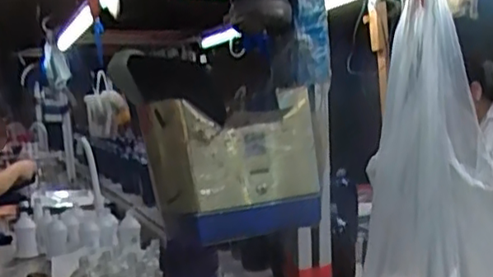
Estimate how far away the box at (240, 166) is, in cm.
64.8
